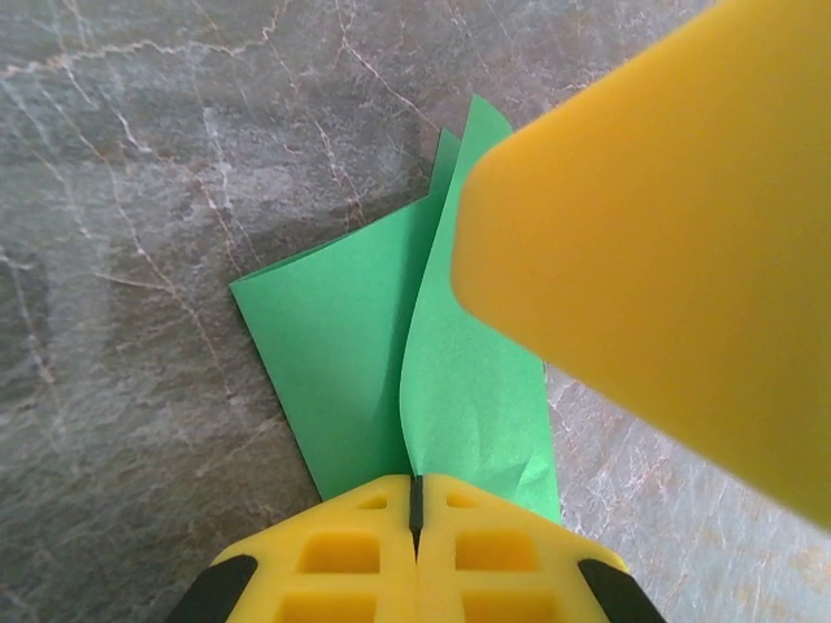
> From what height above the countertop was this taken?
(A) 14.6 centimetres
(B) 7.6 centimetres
B
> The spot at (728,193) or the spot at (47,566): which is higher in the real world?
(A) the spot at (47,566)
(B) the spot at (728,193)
B
